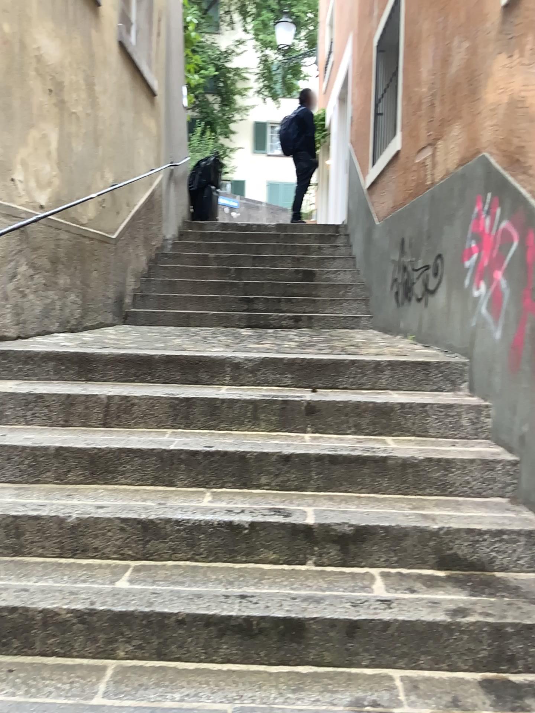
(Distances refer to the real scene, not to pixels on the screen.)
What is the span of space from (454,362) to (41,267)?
101 inches

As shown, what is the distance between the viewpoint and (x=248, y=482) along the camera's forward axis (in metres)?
2.29

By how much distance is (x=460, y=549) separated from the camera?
202 centimetres

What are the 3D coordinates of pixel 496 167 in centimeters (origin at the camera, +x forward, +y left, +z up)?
(251, -97, 77)

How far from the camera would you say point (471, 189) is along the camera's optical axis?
9.27 ft

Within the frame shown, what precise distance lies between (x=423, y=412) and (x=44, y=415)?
1.67 meters

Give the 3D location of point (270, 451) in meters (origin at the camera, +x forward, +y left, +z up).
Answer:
(2.37, -0.02, -0.41)

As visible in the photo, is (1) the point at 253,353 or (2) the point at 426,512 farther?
(1) the point at 253,353

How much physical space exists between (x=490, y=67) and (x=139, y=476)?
7.64 ft

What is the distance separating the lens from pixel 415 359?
2.97 metres

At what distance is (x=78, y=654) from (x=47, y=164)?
308 cm

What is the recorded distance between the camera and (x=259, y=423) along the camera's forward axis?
8.43ft

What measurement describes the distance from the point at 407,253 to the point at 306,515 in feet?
8.01

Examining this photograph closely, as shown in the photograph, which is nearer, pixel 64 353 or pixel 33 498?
pixel 33 498

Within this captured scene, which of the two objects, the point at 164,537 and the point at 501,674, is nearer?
the point at 501,674

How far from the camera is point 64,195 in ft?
13.5

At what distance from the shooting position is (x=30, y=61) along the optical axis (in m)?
3.56

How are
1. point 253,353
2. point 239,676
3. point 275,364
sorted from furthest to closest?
point 253,353 → point 275,364 → point 239,676

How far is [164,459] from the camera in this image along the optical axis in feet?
7.71

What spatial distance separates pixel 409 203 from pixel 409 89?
2.82 feet

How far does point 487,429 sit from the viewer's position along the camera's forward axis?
8.27 feet

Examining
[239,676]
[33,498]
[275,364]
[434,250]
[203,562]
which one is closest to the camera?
[239,676]

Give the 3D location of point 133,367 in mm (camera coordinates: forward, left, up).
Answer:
(2939, 659, -94)
